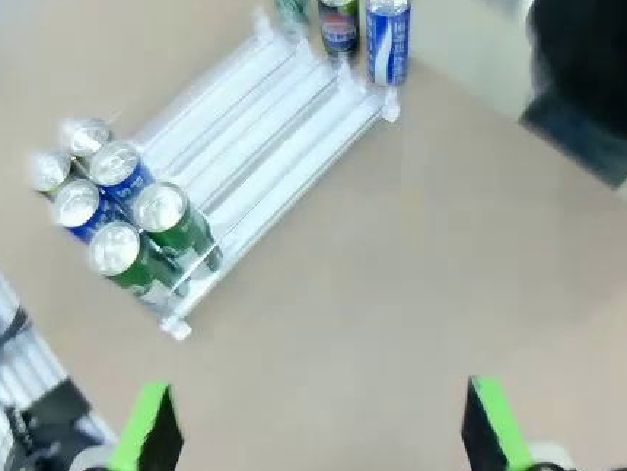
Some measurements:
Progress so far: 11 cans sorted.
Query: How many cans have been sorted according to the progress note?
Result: 11 cans
Query: Where along the depth axis is the rack at x=260, y=117, counting from the camera? No need to be exact.
Result: 66 cm
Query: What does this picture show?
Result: A robot gripper's view of a tan surface with a clear and white slotted rack holding drink cans, plus more cans at the rack's far end.
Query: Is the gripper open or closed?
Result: Wide open
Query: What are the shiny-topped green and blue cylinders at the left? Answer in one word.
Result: Cans
